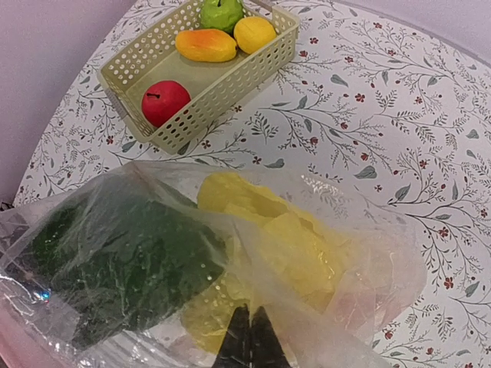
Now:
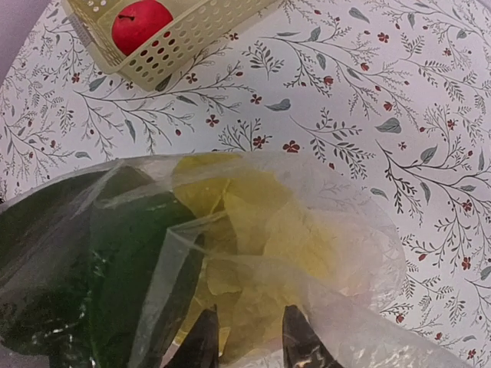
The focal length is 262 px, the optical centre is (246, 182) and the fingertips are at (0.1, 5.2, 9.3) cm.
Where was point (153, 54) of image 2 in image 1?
[176, 127]
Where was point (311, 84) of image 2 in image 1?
[300, 145]
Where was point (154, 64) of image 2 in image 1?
[176, 134]
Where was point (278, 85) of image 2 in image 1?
[273, 148]
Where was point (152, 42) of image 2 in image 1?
[175, 118]
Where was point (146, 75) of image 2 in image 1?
[171, 143]
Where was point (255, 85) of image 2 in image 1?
[256, 149]
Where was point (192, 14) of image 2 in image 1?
[205, 96]
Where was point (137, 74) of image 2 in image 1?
[164, 142]
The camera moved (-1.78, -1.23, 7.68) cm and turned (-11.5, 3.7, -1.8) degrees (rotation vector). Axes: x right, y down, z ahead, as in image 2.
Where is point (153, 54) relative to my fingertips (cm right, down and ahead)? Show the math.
Same point in image 1: (176, 127)
Lens distortion: too large to triangulate
Depth ≈ 23.9 cm
Right of the camera ≈ -9.7 cm
Down from the camera ≈ -13.3 cm
Offset = (right, down, depth) - fingertips = (-9.7, -13.3, 23.9) - (0.1, 5.2, 9.3) = (-9.8, -18.5, 14.6) cm
Between the fingers? no
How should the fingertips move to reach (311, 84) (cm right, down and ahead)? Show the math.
Same point in image 1: (300, 145)
Lens distortion: too large to triangulate
Depth ≈ 27.9 cm
Right of the camera ≈ 7.3 cm
Down from the camera ≈ -11.2 cm
Offset = (right, down, depth) - fingertips = (7.3, -11.2, 27.9) - (0.1, 5.2, 9.3) = (7.2, -16.4, 18.6) cm
Between the fingers? no
